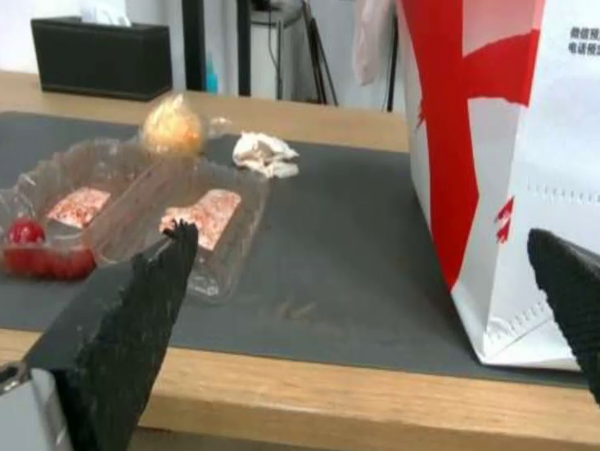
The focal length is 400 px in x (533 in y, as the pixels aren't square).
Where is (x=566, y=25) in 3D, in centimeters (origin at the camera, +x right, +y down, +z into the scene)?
(14.7, -8.3, 20.9)

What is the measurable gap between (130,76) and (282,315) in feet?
1.976

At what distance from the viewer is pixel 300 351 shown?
0.276m

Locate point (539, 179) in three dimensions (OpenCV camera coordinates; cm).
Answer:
(14.5, -2.1, 23.0)

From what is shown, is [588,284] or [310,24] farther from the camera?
[310,24]

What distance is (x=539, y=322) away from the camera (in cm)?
25.2

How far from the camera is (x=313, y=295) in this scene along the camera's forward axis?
321mm

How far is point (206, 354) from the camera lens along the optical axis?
27.4 centimetres

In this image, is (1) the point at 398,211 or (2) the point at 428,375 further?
(1) the point at 398,211

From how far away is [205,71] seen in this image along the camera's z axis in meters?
1.029

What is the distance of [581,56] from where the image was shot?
0.210m

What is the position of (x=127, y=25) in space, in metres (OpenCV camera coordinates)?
(-0.329, -0.287, 0.793)

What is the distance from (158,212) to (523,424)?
333 mm

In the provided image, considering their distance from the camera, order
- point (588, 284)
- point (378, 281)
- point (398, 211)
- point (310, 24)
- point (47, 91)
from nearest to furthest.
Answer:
point (588, 284), point (378, 281), point (398, 211), point (47, 91), point (310, 24)

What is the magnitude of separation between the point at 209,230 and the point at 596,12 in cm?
31.0

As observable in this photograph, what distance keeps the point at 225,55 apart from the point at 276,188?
1193 millimetres

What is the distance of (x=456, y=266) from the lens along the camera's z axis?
279 mm

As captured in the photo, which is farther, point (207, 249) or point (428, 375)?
point (207, 249)

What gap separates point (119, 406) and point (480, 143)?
0.753ft

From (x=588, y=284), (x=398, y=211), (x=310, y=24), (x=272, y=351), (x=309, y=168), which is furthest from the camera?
(x=310, y=24)

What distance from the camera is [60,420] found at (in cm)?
7.6

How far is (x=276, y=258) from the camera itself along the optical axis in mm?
359

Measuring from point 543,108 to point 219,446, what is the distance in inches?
46.13
